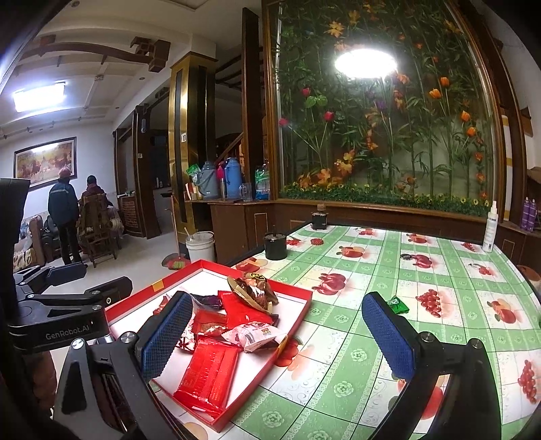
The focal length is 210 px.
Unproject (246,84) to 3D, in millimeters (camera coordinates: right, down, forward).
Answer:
(-261, -1324, 1505)

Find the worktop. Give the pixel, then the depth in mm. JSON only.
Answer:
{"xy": [440, 271], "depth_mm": 393}

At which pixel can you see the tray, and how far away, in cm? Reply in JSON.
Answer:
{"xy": [298, 318], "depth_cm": 27.8}

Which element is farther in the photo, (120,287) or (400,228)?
(400,228)

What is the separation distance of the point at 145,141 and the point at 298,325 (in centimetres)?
408.4

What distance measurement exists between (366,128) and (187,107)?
184.3cm

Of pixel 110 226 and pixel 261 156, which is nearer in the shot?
pixel 261 156

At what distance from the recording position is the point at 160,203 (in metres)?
4.004

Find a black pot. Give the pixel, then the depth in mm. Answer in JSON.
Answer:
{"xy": [276, 245], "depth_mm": 529}

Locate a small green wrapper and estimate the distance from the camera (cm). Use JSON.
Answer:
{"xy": [397, 305], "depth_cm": 28.9}

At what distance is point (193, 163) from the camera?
2077 millimetres

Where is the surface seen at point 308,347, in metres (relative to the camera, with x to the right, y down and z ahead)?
(0.045, 0.156, 0.252)

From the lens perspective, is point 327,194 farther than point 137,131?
No

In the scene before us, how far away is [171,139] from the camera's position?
6.879 ft

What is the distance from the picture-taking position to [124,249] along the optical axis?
278.7 cm

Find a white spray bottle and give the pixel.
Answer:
[490,227]

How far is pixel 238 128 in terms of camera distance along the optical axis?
14.587ft

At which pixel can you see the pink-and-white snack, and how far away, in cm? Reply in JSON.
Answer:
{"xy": [254, 335], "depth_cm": 21.1}

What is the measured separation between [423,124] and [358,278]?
1.322 metres

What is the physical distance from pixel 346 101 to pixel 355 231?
3.557 ft

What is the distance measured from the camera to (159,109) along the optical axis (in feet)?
9.363

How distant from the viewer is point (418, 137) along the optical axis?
3.516ft

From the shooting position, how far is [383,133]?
46.32 inches
